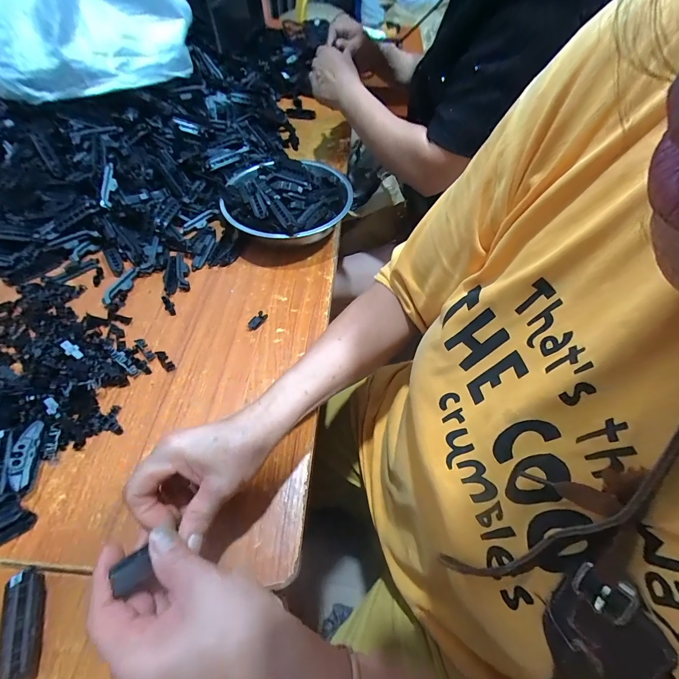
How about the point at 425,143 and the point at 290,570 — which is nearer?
the point at 290,570

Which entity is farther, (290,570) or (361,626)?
(361,626)

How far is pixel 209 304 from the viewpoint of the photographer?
1.530 ft

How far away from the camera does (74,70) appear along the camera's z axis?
1.571ft

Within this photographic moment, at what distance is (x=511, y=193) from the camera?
20.9cm

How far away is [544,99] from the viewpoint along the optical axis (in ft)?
0.609

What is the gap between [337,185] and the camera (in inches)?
21.65

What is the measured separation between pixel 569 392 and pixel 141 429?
1.321ft

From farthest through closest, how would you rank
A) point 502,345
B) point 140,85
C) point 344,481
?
point 344,481 → point 140,85 → point 502,345

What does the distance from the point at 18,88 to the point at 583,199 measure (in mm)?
744

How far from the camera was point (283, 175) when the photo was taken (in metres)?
0.509

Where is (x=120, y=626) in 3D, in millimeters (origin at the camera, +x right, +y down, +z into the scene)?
(-131, 171, 194)

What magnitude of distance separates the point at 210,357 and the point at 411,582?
34.1 cm

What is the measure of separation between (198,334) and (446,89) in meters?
0.497

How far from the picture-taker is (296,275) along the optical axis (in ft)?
1.645

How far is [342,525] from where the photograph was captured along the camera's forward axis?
0.846 meters

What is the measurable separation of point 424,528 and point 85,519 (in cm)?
32.0

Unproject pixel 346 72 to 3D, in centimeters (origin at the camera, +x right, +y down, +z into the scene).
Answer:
(1.3, -46.9, 57.3)

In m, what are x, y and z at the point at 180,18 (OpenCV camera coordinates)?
(-0.276, -0.558, 0.568)

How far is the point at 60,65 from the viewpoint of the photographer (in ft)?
1.532

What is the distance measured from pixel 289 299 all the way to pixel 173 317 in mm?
161

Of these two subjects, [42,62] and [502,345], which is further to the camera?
[42,62]

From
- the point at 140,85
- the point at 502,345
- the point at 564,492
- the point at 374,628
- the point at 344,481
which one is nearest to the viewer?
the point at 564,492
